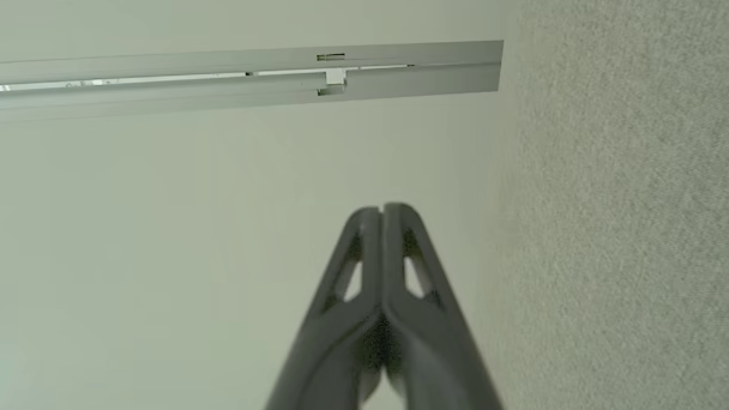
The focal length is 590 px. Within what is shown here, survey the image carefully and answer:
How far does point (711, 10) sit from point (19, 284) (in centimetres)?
93.6

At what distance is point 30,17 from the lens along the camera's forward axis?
0.675m

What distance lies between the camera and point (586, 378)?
29.9cm

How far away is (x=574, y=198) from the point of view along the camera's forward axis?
0.301 metres

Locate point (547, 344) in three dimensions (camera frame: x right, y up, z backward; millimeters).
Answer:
(108, -82, -355)

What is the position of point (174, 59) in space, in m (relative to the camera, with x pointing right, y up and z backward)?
(-0.233, 0.179, -0.717)

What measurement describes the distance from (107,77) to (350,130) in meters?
0.310

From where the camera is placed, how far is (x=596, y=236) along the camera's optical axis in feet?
0.910

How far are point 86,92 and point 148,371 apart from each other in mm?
508

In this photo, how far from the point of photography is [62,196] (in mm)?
795

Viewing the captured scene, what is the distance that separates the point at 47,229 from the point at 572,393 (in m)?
0.746

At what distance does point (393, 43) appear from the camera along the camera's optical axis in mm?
725

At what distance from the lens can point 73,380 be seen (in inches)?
39.25

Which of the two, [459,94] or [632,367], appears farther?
[459,94]

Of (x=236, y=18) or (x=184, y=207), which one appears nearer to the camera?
(x=236, y=18)

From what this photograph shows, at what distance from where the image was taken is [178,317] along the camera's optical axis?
37.07 inches

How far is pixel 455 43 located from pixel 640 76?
1.709 ft

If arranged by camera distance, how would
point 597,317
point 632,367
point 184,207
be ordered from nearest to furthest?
1. point 632,367
2. point 597,317
3. point 184,207

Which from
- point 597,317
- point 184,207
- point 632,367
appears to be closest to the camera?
point 632,367

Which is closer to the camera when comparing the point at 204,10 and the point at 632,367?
the point at 632,367

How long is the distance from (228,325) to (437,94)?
1.646 feet

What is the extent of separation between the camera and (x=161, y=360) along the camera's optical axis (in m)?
0.991

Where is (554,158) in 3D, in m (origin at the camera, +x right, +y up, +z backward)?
(0.105, 0.026, -0.327)
